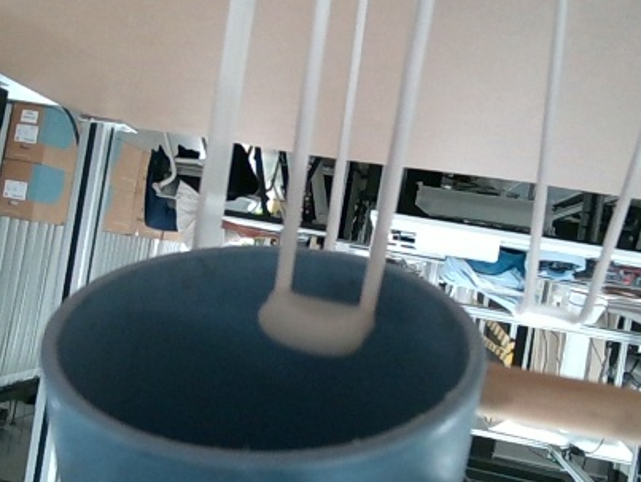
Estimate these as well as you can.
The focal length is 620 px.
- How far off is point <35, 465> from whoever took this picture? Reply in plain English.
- In camera coordinates, point <35, 465> has a depth of 83.4 centimeters.
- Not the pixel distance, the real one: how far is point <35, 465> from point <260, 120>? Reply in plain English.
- Between point <35, 465> and point <260, 120>, the distance is 56.7 centimeters.
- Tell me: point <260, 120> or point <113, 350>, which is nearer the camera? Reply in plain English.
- When point <260, 120> and point <113, 350> are compared by distance to the camera, the closer is point <113, 350>.
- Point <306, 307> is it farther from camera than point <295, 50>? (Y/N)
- N.
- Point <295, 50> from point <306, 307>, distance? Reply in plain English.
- Between point <295, 50> and point <306, 307>, the distance is 34.1 centimeters.
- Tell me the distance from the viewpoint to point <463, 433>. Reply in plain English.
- Relative to the camera, point <463, 433> sits at a depth of 10.0 centimeters.
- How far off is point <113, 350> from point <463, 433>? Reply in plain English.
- Point <463, 433> and point <113, 350> sit about 7.9 centimeters from each other.
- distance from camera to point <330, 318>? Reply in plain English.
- From the viewpoint of this photo, point <330, 318> is 14.4 centimeters away.
